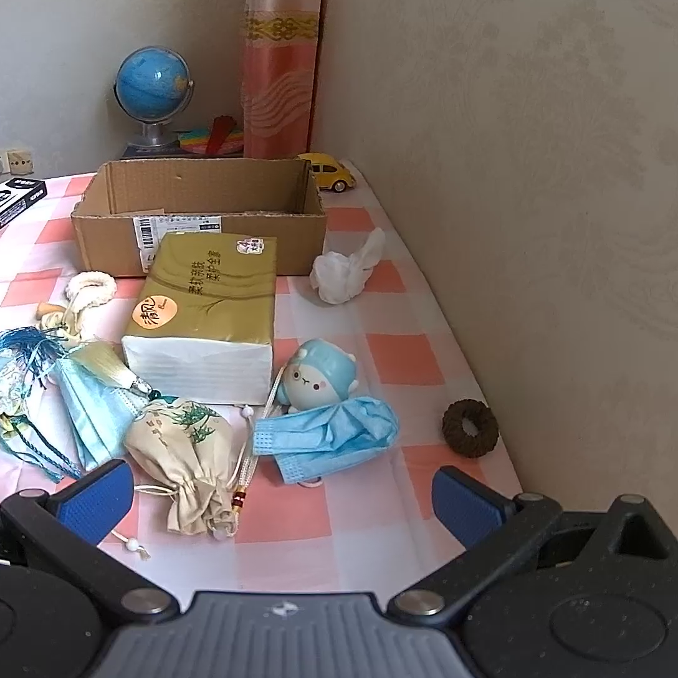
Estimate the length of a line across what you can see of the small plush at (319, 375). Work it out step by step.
Actual size ≈ 4.9 cm
Endpoints: (281, 375), (356, 375)
Size in pixels = 356 − 281 = 75 px
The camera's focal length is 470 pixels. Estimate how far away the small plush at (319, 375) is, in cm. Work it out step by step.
Distance = focal length × actual size / size in pixels = 470 × 4.9 / 75 = 30.7 cm
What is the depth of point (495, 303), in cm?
33.5
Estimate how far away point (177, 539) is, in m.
0.246
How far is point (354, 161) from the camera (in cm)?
67.8
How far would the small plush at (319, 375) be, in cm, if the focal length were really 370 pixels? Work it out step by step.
Distance = focal length × actual size / size in pixels = 370 × 4.9 / 75 = 24.2 cm
